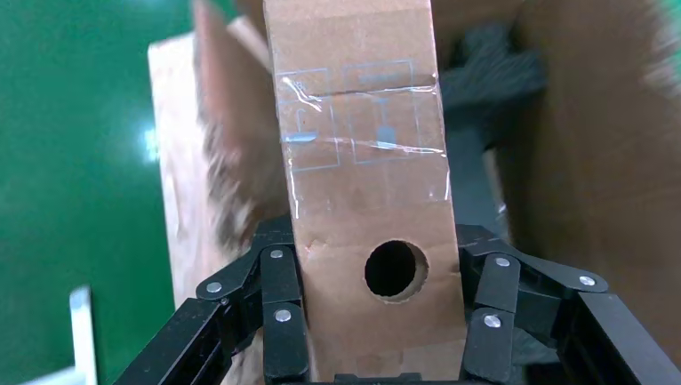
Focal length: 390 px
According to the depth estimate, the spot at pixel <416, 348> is 13 centimetres from the camera.
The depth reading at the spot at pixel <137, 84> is 49 centimetres.
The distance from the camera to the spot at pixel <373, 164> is 13 centimetres.
